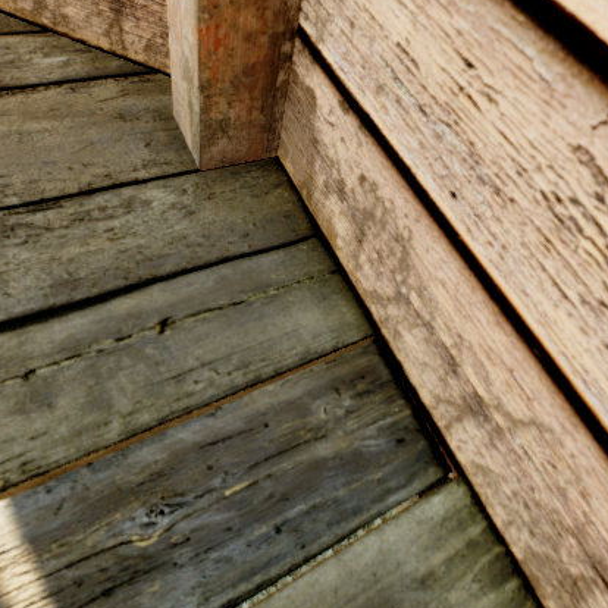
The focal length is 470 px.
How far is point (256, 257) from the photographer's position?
856mm

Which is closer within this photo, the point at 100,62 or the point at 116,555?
the point at 116,555

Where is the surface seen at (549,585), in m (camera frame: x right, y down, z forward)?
(0.32, 0.35, 0.63)

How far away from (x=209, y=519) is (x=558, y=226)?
553 millimetres

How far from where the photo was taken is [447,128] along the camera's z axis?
51 cm

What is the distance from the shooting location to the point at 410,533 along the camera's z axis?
68 cm

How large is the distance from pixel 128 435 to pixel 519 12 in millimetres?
682

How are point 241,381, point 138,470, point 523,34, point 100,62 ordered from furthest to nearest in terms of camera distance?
point 100,62
point 241,381
point 138,470
point 523,34

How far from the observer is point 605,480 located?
48 cm

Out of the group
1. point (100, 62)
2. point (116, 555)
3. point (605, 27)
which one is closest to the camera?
point (605, 27)

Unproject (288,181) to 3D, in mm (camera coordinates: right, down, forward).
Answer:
(-30, -261, 960)

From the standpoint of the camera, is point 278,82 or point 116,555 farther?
point 278,82

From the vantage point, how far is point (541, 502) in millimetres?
588

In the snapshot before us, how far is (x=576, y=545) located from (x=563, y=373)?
22 centimetres

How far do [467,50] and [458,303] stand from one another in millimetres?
304

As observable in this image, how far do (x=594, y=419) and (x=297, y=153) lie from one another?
0.66 m

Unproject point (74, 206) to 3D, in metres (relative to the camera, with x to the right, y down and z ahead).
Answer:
(-0.40, -0.18, 0.85)

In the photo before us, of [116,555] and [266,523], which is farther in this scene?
[266,523]

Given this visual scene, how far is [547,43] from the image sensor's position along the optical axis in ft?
1.20

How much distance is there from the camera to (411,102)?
1.79 ft

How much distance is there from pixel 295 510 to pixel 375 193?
1.50ft

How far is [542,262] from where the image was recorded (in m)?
0.45

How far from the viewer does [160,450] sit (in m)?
0.69
